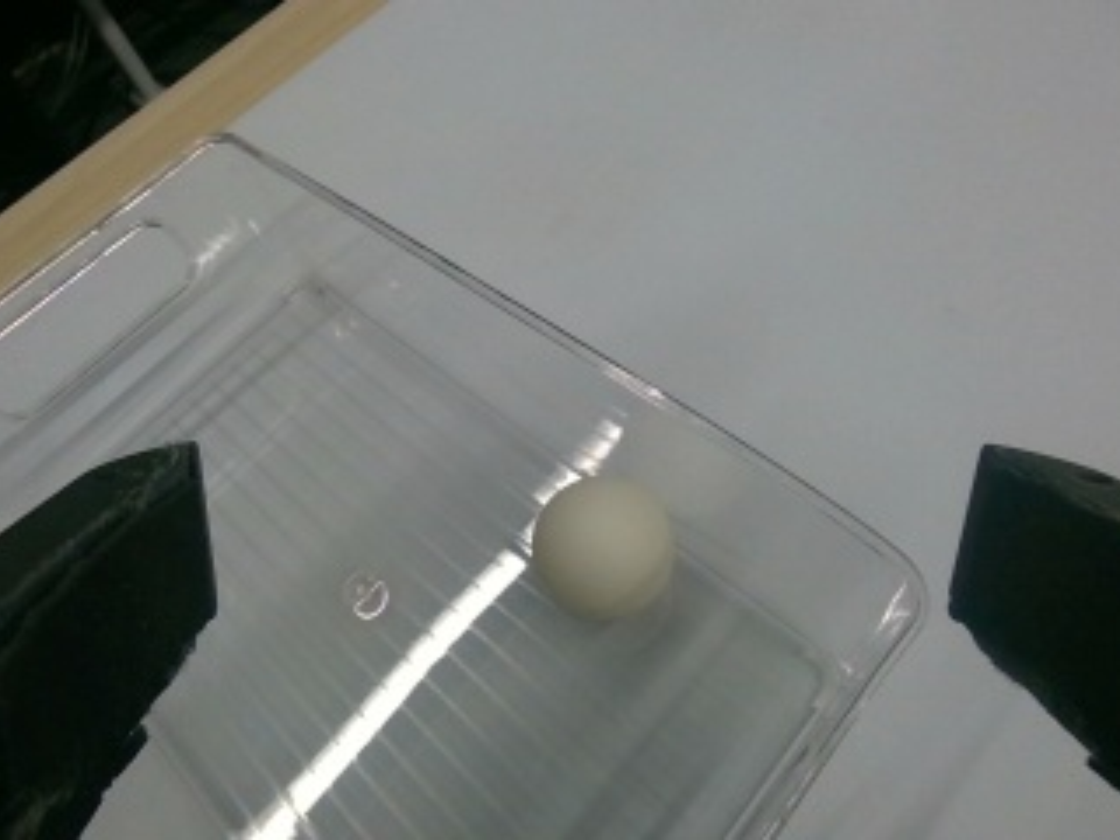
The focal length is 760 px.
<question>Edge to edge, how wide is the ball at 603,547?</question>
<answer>Approx. 1.6 inches</answer>
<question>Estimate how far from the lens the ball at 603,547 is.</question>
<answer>Approx. 8.5 inches</answer>
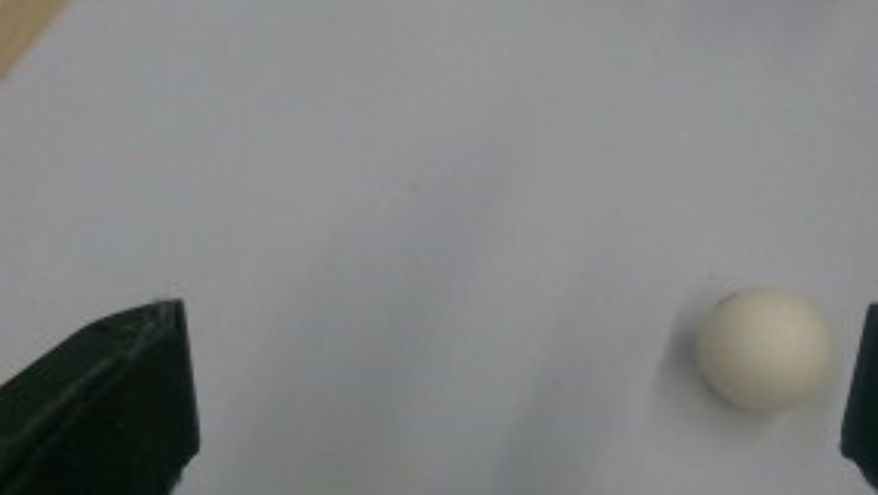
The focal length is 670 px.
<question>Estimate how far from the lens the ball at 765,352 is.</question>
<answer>Approx. 8.0 inches</answer>
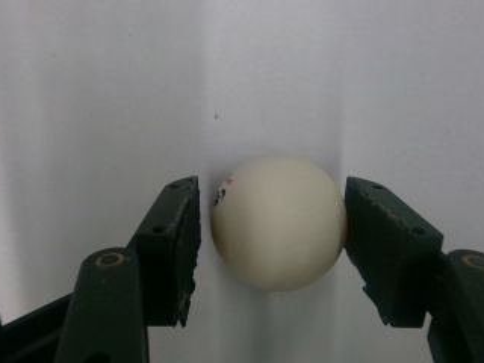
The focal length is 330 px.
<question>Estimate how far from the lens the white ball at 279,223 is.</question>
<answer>Approx. 3.0 inches</answer>
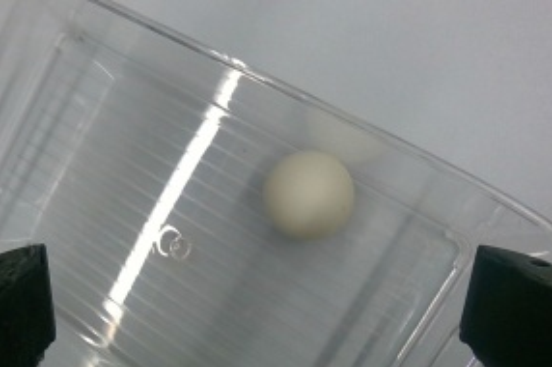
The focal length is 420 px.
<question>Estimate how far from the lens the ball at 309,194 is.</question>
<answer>Approx. 7.6 inches</answer>
